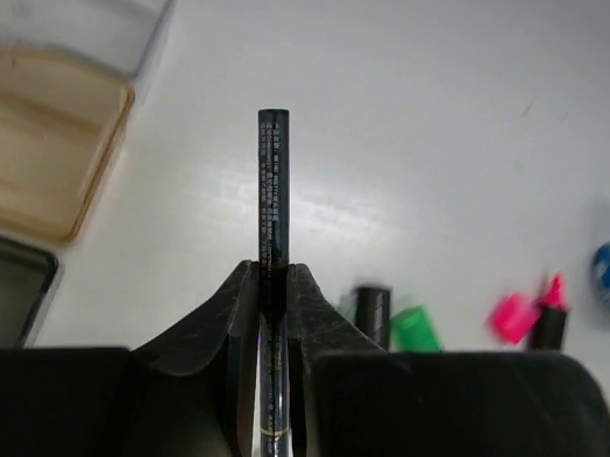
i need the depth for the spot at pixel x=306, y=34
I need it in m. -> 0.316 m
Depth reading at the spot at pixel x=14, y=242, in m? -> 0.235 m
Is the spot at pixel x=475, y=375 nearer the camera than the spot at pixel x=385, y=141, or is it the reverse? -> the spot at pixel x=475, y=375
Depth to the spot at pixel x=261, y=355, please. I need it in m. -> 0.135 m
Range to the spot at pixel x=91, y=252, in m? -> 0.250 m
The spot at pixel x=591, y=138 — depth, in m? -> 0.414 m
